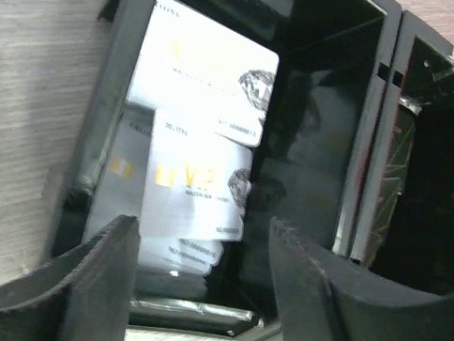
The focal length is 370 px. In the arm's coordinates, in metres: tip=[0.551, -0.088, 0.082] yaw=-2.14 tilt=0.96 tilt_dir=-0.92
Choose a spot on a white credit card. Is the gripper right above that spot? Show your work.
White credit card: at (196, 191)
Where the gripper would land: (162, 213)
Error right in the image ~ 0.020 m
Error up in the image ~ 0.012 m
Image right, in the arm's axes = (cos(yaw), sin(yaw)) = (cos(-2.14), sin(-2.14)) = (-0.539, -0.842)
Image up, in the arm's axes = (-sin(yaw), cos(yaw)) = (0.842, -0.539)
Move = error right * image right + error up * image up = 0.020 * (-0.539, -0.842) + 0.012 * (0.842, -0.539) = (-0.001, -0.023) m
Target = tip + move = (0.551, -0.088) + (-0.001, -0.023) = (0.550, -0.111) m
Length of the move = sqrt((-0.001)**2 + (-0.023)**2) = 0.023 m
Lined up (within 0.02 m)? 0.023 >= 0.02, so no
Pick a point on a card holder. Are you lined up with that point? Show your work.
Card holder: at (329, 25)
Where the gripper would land: (162, 213)
Error right in the image ~ 0.072 m
Error up in the image ~ 0.095 m
Image right, in the arm's axes = (cos(yaw), sin(yaw)) = (cos(-2.14), sin(-2.14)) = (-0.539, -0.842)
Image up, in the arm's axes = (-sin(yaw), cos(yaw)) = (0.842, -0.539)
Move = error right * image right + error up * image up = 0.072 * (-0.539, -0.842) + 0.095 * (0.842, -0.539) = (0.041, -0.112) m
Target = tip + move = (0.551, -0.088) + (0.041, -0.112) = (0.592, -0.200) m
Length of the move = sqrt(0.041**2 + (-0.112)**2) = 0.119 m
Lined up (within 0.02 m)? 0.119 >= 0.02, so no
